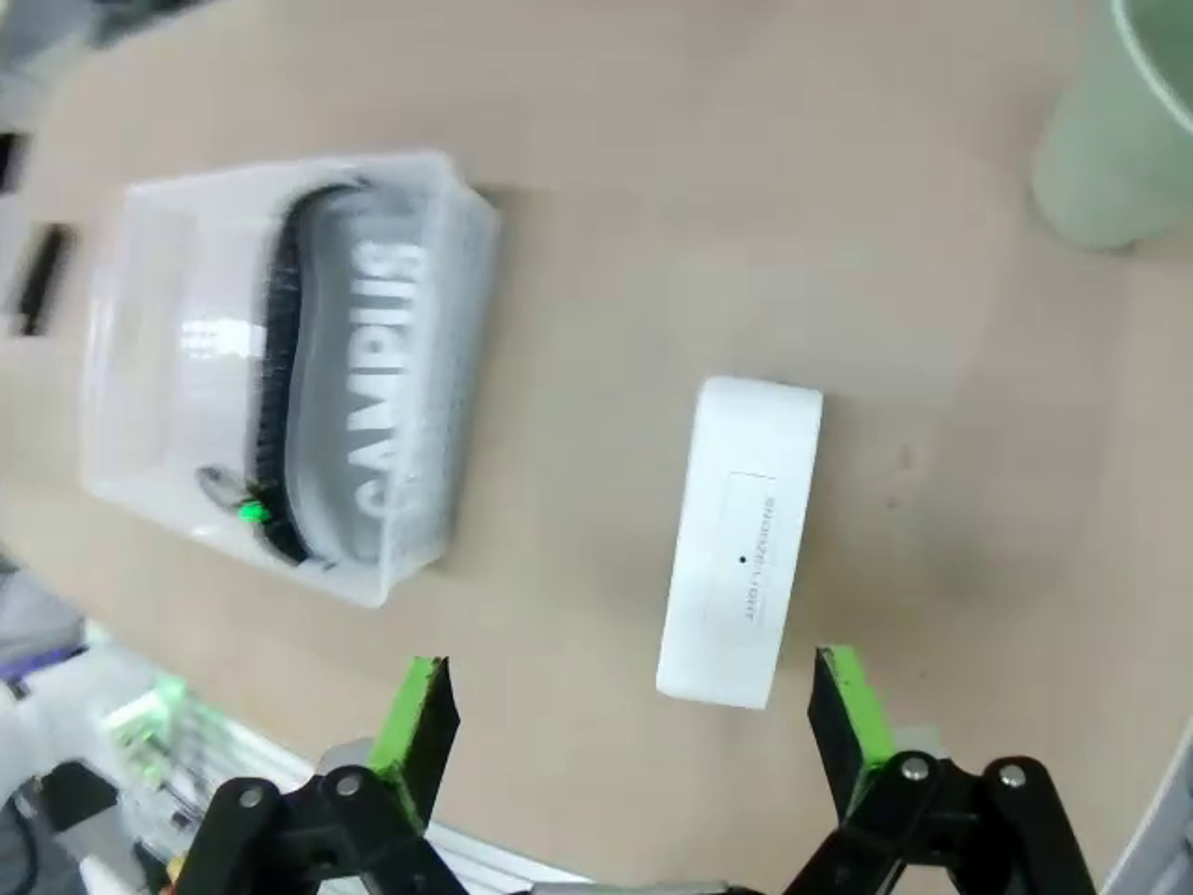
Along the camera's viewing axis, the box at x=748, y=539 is 9.8 in out.
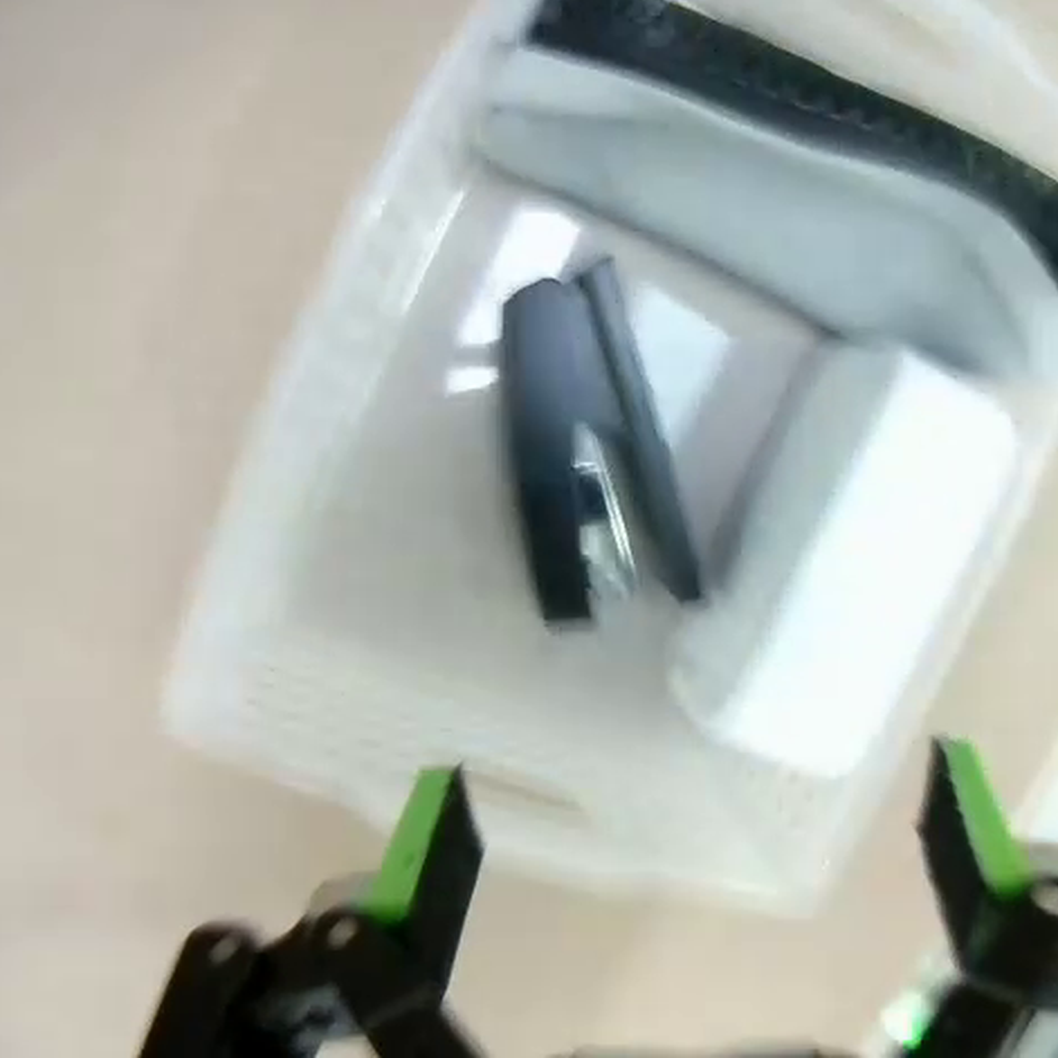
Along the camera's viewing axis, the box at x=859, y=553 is 9.1 in out.
